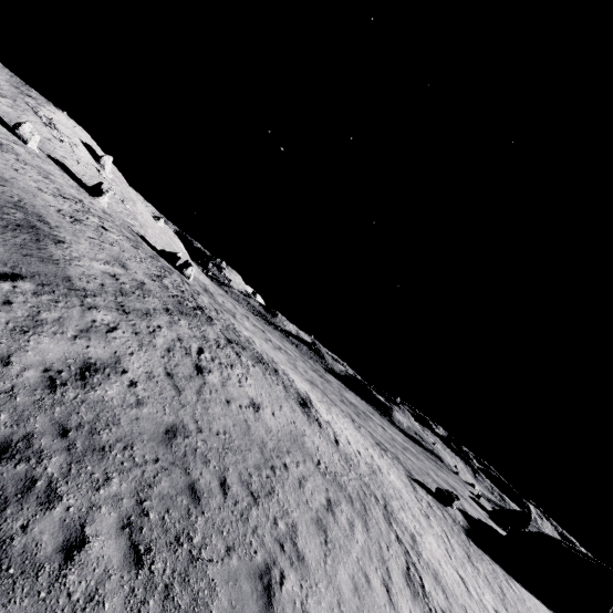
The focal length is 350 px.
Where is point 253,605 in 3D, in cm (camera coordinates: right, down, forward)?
(-102, 577, 685)

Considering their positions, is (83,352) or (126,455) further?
(83,352)

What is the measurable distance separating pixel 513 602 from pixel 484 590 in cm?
546

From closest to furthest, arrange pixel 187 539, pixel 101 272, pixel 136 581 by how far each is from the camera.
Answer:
pixel 136 581, pixel 187 539, pixel 101 272

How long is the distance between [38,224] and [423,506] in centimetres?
2949

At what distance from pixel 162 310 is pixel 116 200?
46590 mm

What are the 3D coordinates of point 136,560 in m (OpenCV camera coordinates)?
(-2.85, 4.25, 5.91)

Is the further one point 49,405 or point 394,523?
point 394,523

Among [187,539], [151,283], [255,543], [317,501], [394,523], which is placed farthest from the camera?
[151,283]

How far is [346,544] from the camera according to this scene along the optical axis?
1166 cm

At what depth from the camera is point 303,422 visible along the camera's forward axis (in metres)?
19.4

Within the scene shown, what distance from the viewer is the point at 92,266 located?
49.5 feet

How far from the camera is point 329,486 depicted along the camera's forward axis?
14.5 m

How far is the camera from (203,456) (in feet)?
31.3

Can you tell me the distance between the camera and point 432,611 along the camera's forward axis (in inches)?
516

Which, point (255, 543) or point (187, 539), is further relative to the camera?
point (255, 543)

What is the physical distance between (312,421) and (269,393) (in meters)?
4.31

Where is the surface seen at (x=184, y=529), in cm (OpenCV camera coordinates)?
(-247, 449, 712)

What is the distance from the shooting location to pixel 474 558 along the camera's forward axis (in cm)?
2541

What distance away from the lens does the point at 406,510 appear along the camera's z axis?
2155 cm

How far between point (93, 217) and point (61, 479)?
24349 millimetres

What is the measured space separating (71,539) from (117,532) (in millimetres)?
788

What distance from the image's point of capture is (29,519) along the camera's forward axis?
5254 mm
